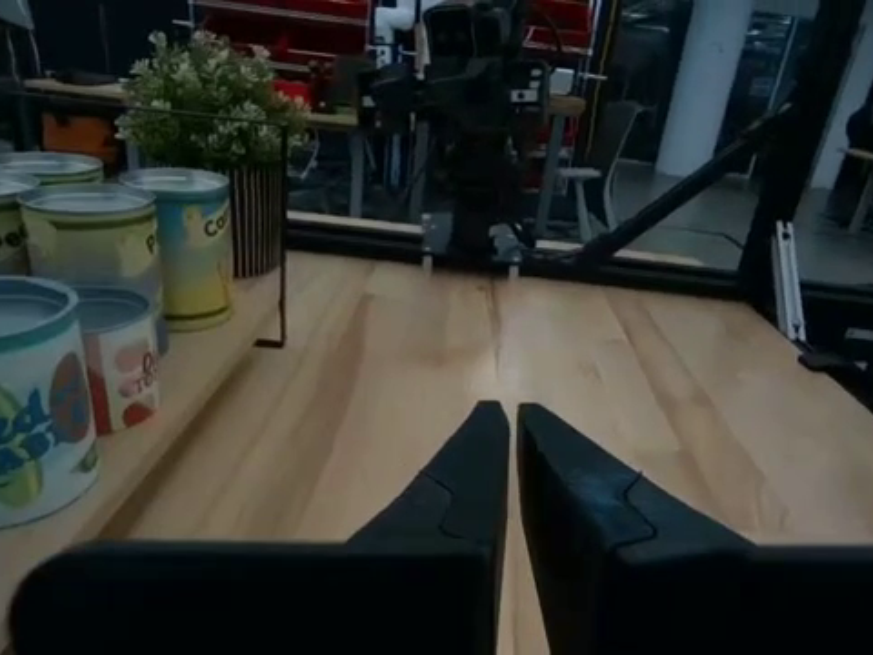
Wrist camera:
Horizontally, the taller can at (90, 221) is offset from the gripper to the left.
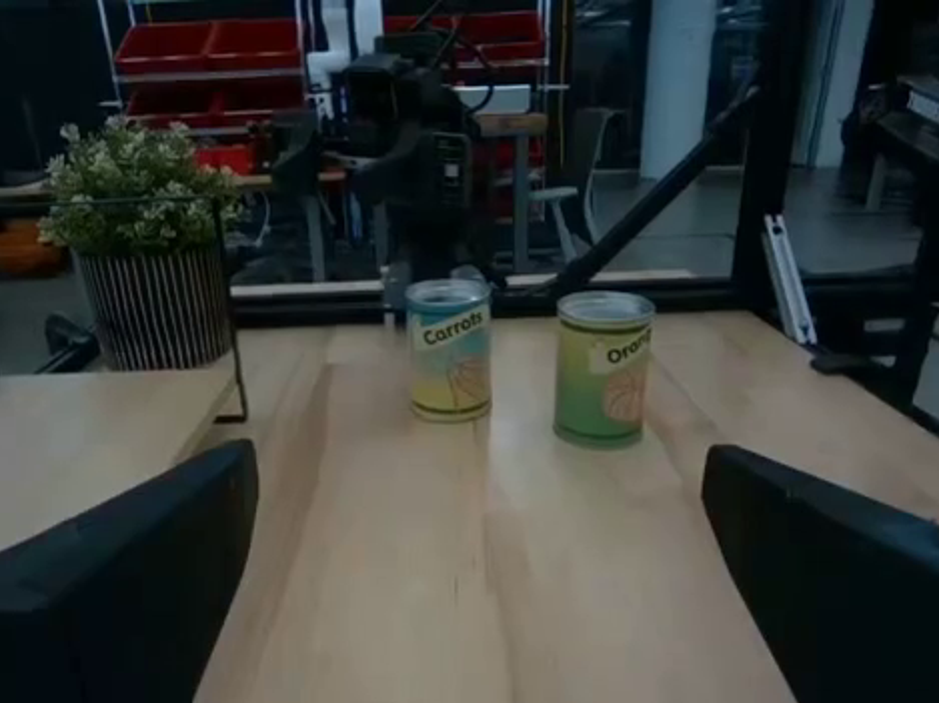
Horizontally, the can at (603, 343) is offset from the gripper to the right.
